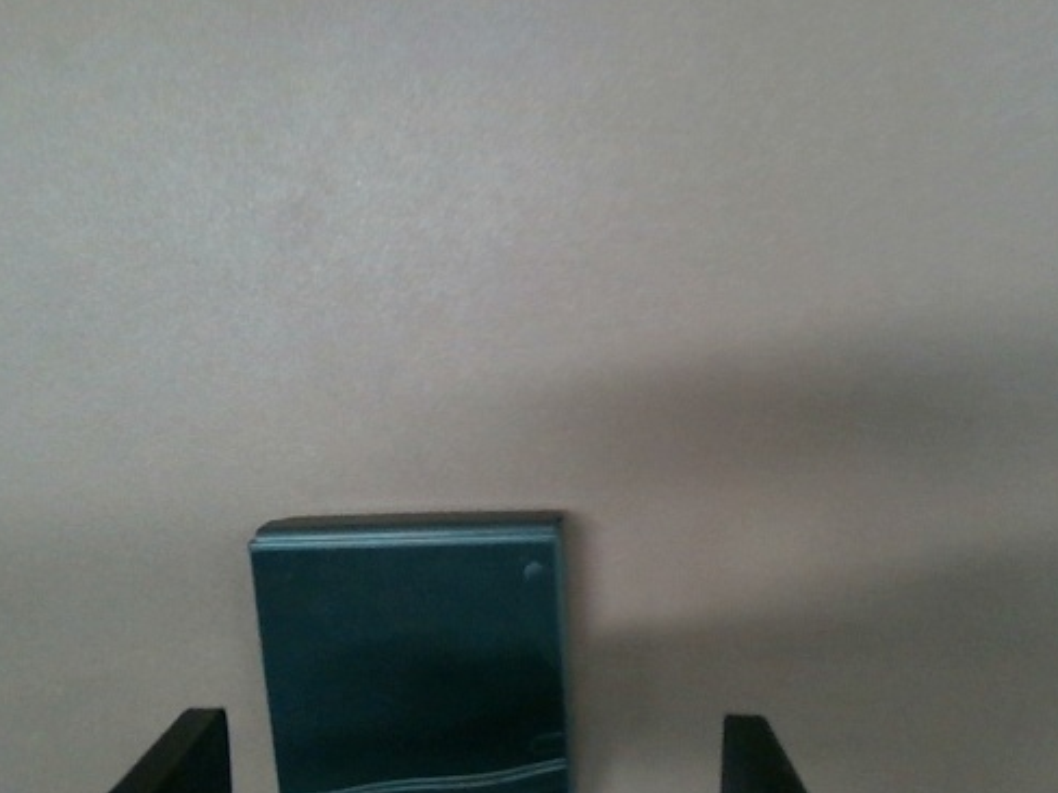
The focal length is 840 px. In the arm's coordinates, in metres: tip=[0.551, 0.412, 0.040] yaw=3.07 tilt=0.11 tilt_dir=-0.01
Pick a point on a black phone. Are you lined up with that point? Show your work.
Black phone: pixel (413, 677)
Spot straight below the gripper: (504, 672)
Error right in the picture ≈ -0.022 m
Error up in the picture ≈ -0.003 m
Picture right, in the arm's axes = (cos(yaw), sin(yaw)) = (cos(3.07), sin(3.07)) = (-0.997, 0.072)
Picture up, in the arm's axes = (-sin(yaw), cos(yaw)) = (-0.072, -0.997)
Move = error right × picture right + error up × picture up = -0.022 × (-0.997, 0.072) + (-0.003) × (-0.072, -0.997) = (0.022, 0.001) m
New position = tip + move = (0.551, 0.412) + (0.022, 0.001) = (0.573, 0.413) m
Distance to move = √(0.022² + 0.001²) = 0.022 m
Lined up (within 0.02 m)? 0.022 ≥ 0.02, so no
